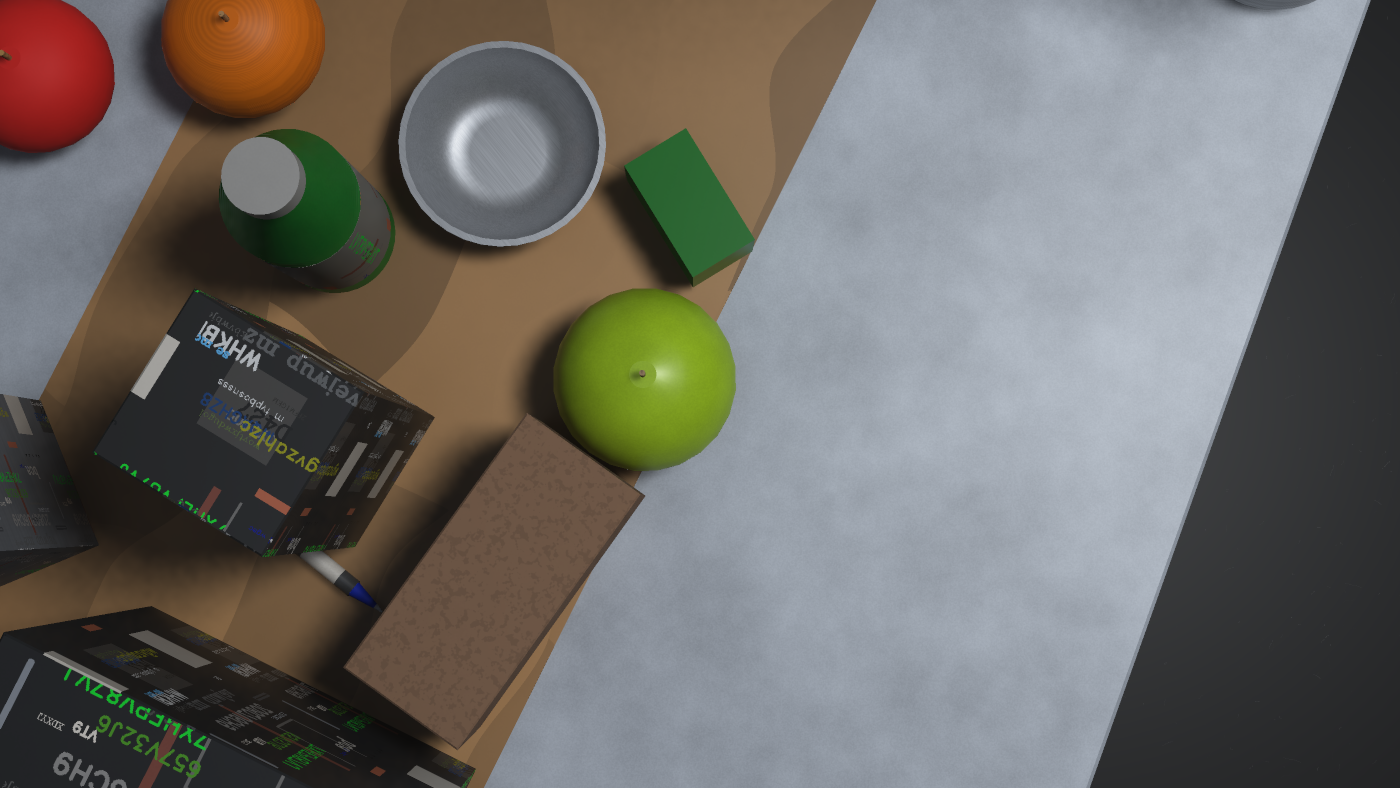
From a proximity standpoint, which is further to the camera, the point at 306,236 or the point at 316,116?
the point at 316,116

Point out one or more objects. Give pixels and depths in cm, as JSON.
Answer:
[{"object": "box", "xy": [494, 581], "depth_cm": 84.7}]

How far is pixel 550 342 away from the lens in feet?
3.095

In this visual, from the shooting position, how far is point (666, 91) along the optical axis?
3.117 feet

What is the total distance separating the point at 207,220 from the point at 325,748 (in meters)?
0.271

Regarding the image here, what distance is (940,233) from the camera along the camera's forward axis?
0.948m

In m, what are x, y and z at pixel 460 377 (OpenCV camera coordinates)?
(-0.110, -0.008, 0.942)

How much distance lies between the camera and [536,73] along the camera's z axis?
93.4 centimetres

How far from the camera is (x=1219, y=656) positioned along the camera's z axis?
1.662 meters

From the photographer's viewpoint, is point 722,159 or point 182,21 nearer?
point 182,21

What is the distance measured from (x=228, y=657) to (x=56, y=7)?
297 mm

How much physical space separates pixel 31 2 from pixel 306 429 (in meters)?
0.288

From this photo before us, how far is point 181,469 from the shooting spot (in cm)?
73.7

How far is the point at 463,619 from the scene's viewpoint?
2.777 ft

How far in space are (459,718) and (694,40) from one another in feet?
1.089

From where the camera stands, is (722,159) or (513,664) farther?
(722,159)

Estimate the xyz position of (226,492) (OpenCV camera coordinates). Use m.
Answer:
(-0.171, 0.036, 0.737)

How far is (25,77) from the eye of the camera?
886 mm
